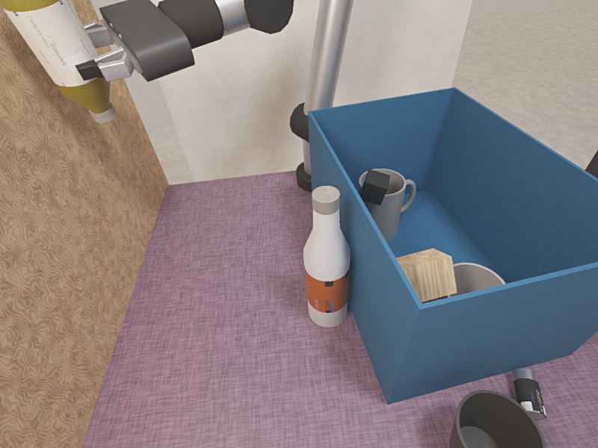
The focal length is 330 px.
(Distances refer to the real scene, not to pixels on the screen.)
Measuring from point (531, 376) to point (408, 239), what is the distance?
0.272 meters

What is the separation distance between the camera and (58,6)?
0.328 m

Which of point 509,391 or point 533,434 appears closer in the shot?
point 533,434

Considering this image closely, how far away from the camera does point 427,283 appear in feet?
1.202

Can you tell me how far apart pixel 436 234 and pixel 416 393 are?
302 mm

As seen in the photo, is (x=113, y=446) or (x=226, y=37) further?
(x=226, y=37)

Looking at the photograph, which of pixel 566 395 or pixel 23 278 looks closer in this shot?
pixel 23 278

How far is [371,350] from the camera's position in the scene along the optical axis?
430mm

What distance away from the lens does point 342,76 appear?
91.6 centimetres

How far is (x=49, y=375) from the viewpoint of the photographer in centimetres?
36.2

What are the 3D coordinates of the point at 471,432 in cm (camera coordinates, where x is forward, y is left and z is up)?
(37.7, -19.9, -24.2)

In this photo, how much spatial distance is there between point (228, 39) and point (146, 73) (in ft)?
1.778

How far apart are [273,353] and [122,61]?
41.4cm

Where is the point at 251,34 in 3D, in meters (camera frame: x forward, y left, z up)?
(0.824, 0.120, 0.479)

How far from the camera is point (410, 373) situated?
0.350m

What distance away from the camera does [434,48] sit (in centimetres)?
88.9

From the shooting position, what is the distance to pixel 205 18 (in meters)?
0.414
